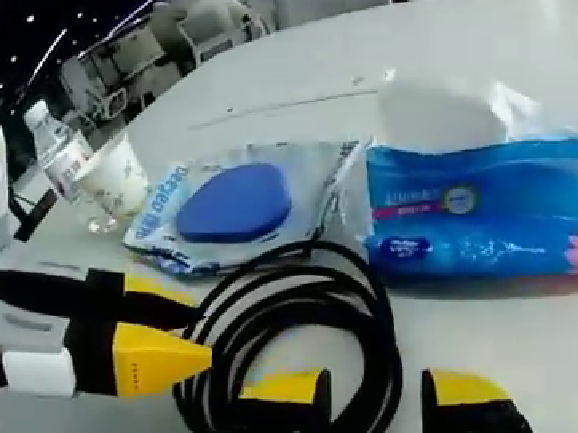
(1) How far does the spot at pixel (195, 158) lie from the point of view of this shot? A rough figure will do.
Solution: 405 mm
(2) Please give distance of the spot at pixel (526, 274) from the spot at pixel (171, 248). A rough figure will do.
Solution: 248 mm
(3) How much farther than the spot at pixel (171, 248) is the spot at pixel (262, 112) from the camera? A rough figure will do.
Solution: 165 mm
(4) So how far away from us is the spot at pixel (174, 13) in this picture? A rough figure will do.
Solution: 2961 mm
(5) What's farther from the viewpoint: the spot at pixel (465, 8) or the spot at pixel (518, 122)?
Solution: the spot at pixel (465, 8)
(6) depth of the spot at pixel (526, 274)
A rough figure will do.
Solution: 125 mm
